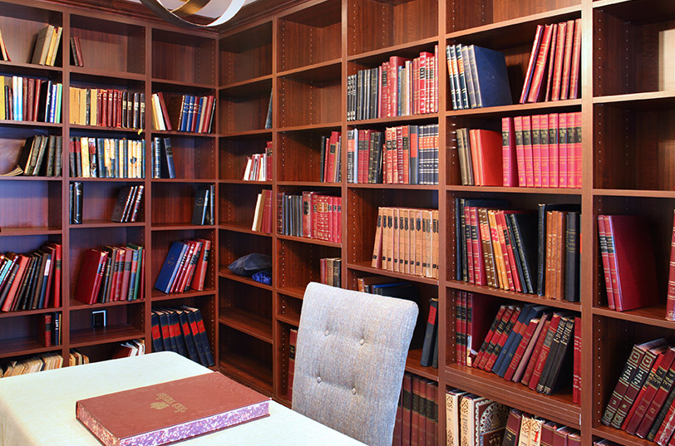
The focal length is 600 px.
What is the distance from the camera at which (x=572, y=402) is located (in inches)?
82.4

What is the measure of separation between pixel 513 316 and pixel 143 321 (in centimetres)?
237

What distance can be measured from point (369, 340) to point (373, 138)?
50.9 inches

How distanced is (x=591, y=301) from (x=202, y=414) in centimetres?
131

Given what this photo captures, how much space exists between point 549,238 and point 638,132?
1.66 ft

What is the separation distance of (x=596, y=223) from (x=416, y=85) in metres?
0.99

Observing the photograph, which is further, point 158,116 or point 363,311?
point 158,116

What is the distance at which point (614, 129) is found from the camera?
207 centimetres

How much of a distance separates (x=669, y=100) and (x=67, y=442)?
193cm

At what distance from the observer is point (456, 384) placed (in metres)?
2.46

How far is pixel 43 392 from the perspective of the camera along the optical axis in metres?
1.69

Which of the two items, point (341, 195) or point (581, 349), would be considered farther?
point (341, 195)

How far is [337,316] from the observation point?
187cm

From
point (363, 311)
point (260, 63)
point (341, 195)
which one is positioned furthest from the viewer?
point (260, 63)

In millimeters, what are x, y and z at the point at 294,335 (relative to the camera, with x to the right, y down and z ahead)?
(-237, 622, 3324)

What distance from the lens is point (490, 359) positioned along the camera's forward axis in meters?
2.40

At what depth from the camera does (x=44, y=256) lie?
133 inches

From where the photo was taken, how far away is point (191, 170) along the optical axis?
4124 mm

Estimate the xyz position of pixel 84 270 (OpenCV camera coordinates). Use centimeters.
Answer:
(-154, 29, 364)

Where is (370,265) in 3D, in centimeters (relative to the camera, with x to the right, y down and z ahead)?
(16, 21, 290)

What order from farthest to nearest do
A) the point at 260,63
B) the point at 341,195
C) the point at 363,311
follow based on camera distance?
the point at 260,63 > the point at 341,195 > the point at 363,311

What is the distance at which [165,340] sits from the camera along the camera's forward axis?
12.5 ft

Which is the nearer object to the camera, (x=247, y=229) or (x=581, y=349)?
(x=581, y=349)
